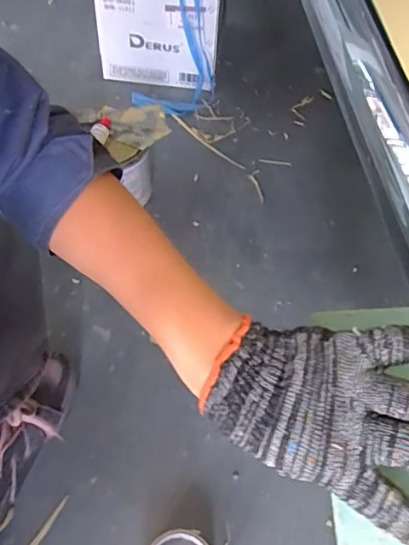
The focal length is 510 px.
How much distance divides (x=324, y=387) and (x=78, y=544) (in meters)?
0.509

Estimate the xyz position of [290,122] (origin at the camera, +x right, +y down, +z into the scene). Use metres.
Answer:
(0.196, -0.343, 1.127)

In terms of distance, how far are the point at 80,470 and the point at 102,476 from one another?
0.102 ft

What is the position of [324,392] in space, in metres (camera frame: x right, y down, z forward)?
(0.069, 0.067, 0.307)

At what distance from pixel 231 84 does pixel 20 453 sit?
3.051 feet

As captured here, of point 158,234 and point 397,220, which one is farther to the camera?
point 397,220

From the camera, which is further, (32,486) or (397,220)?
(32,486)

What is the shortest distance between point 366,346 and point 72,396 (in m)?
0.556

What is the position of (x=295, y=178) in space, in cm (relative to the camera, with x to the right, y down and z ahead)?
(18.4, -19.3, 102.3)

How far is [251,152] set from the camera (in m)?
1.079

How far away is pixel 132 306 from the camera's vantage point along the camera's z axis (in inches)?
14.04

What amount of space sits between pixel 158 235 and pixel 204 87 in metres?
0.907

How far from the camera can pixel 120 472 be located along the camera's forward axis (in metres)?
0.722

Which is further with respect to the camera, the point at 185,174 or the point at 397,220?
the point at 185,174

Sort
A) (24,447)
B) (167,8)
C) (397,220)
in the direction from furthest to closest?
(167,8) → (24,447) → (397,220)

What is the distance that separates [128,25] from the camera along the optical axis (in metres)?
1.086

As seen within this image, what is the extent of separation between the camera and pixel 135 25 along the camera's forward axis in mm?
1080

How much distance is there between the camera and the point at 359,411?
0.303 m

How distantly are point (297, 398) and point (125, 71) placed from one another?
1.064m

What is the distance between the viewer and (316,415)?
306mm

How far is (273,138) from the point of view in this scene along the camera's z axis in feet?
3.632

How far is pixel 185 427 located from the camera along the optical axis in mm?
764

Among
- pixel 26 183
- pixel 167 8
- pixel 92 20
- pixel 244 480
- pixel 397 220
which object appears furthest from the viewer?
pixel 92 20
